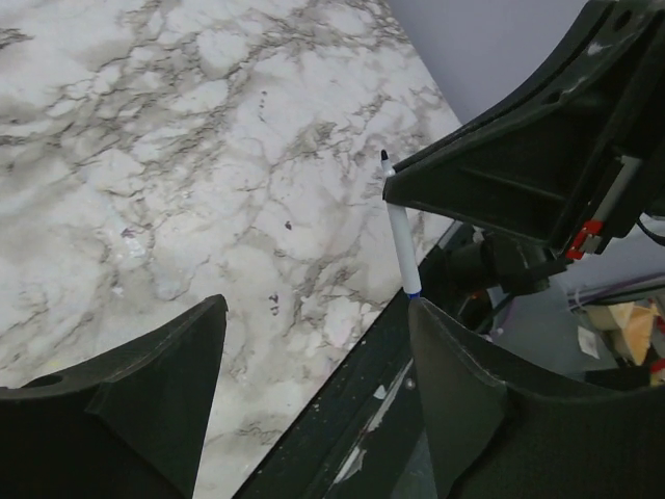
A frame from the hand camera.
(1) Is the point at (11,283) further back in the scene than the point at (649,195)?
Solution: Yes
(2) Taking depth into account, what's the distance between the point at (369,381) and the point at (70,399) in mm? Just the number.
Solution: 386
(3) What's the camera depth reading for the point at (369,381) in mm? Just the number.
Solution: 423
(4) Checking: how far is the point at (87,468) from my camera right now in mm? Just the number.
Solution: 66
